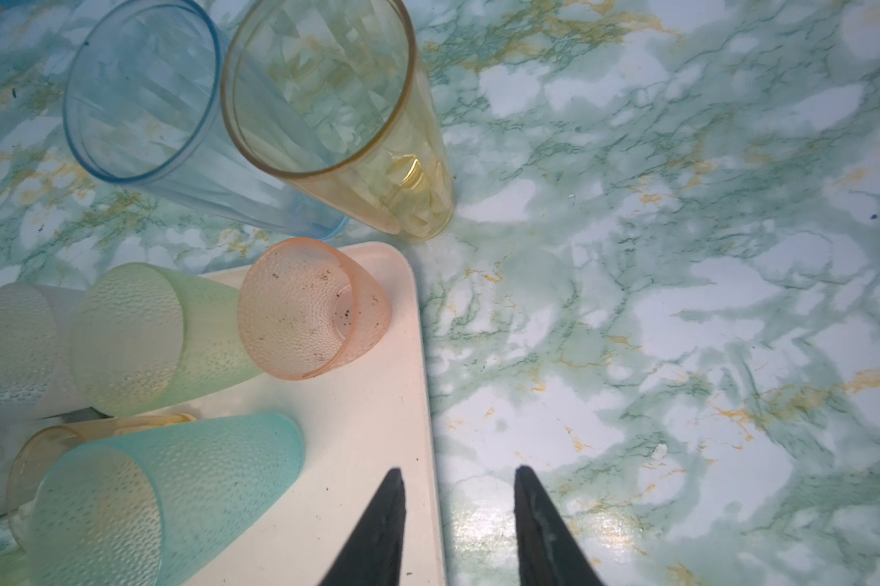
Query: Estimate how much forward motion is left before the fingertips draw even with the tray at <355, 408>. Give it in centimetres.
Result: Looks like 13.1 cm.
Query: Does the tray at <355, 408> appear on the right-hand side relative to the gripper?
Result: no
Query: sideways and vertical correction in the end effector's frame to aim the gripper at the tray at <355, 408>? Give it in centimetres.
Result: It's 7.5 cm left and 10.1 cm down in the gripper's frame.
